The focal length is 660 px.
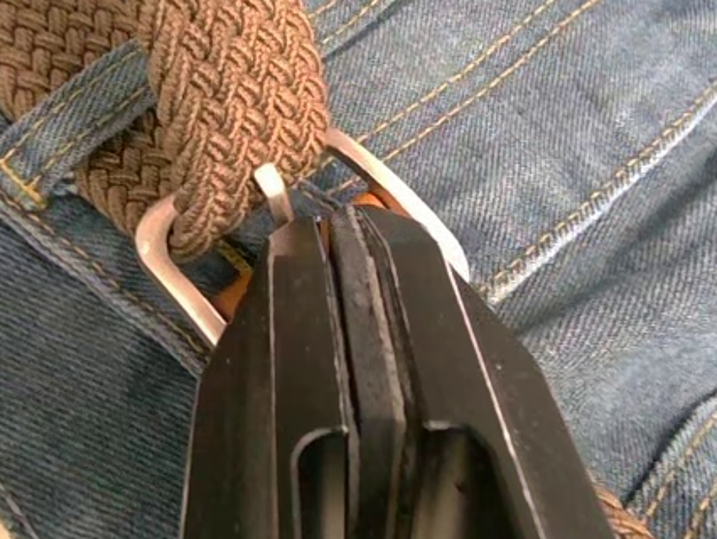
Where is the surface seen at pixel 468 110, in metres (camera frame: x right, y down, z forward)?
(0.021, -0.031, 0.131)

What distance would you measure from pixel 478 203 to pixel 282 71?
0.049 metres

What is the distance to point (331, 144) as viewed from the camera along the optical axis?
0.324 feet

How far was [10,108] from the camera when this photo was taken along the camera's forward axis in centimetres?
10.4

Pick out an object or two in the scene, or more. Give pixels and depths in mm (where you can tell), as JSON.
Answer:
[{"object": "braided belt", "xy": [171, 16], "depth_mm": 87}, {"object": "buckle", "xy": [253, 235]}]

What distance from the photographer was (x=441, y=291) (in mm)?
71

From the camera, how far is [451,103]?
131 mm

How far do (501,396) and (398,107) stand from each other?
0.256 feet

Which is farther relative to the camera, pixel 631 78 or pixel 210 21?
pixel 631 78

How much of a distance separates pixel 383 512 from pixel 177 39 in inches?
2.52

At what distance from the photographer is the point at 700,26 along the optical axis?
0.488 ft

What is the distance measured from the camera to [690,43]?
14.7 centimetres

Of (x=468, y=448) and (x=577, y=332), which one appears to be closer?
(x=468, y=448)

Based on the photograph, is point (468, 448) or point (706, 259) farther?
point (706, 259)

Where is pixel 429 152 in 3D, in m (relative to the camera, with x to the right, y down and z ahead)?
(0.013, -0.022, 0.127)

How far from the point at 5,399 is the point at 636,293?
11.0cm

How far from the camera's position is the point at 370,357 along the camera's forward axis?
6.6 cm

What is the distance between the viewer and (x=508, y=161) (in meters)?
0.130
